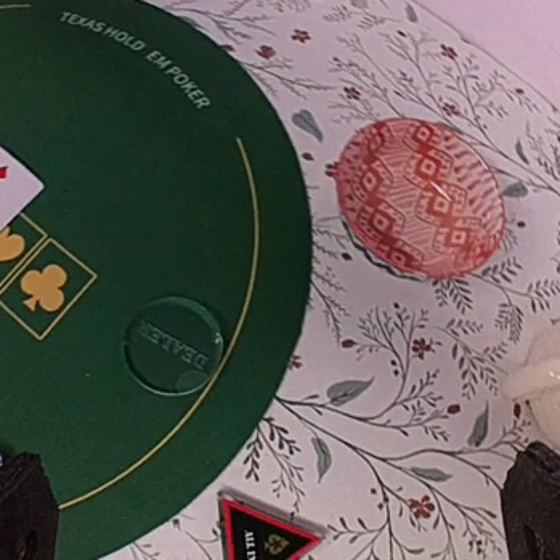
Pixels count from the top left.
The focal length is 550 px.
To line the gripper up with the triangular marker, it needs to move 0.5cm left.
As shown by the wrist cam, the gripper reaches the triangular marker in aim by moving down.
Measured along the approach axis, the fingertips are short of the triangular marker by 9.7cm.
